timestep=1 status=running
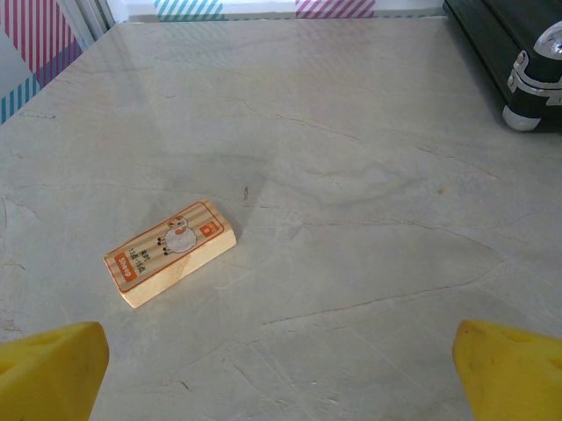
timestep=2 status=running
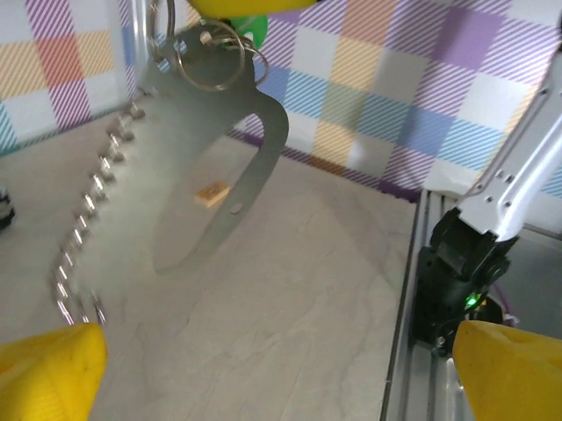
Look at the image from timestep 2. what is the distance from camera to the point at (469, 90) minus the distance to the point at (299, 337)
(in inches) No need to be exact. Around 8 inches deeper.
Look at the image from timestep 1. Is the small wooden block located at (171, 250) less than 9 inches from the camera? Yes
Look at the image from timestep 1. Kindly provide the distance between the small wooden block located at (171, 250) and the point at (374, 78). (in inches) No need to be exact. Straight line: 8 inches.
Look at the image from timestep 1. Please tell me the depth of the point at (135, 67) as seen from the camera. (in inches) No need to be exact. Close to 13 inches.
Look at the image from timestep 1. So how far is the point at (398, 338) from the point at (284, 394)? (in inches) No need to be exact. I'd say 2 inches.
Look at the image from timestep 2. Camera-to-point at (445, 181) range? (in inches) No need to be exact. 29 inches, roughly.
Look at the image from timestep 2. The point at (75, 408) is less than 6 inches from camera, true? Yes
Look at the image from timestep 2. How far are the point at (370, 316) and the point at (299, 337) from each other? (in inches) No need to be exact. roughly 4 inches
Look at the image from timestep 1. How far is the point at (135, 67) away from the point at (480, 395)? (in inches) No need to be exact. Roughly 14 inches.
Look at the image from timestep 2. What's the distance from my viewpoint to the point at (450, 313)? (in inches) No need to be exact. Roughly 18 inches.
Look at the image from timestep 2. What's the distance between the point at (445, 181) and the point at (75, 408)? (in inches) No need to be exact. roughly 31 inches
